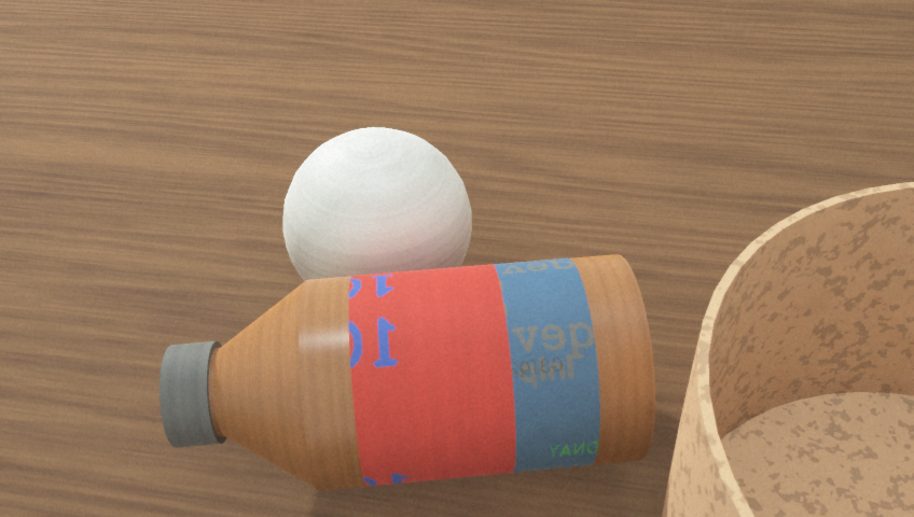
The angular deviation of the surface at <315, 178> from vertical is 54 deg.
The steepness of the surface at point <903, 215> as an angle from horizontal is 90 deg.
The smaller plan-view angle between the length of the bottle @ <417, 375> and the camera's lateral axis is 5 deg.
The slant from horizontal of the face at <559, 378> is 50 deg.
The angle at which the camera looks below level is 42 deg.
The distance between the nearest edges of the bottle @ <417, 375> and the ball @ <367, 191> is 0.6 centimeters.
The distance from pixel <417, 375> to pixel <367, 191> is 7.3 centimeters.
